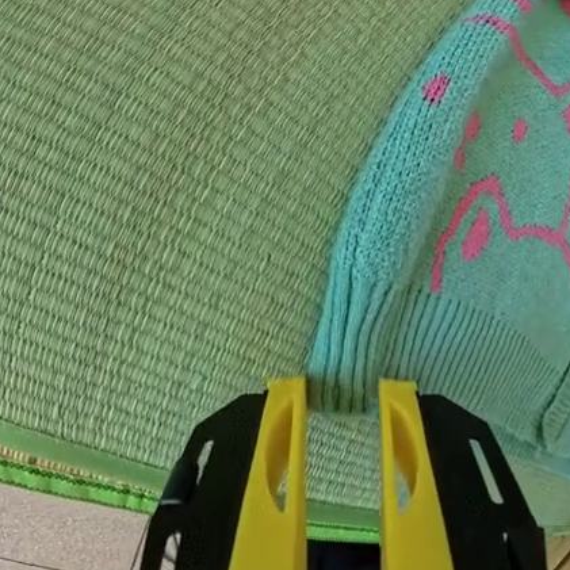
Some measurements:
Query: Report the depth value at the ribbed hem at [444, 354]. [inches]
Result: 7.4 in.
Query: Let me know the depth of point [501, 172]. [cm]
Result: 18.0 cm.
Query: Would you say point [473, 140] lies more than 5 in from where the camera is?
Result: Yes.
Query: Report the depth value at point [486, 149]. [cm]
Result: 17.4 cm.
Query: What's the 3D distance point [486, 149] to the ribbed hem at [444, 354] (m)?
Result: 0.109 m.
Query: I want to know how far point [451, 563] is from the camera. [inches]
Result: 2.1 in.
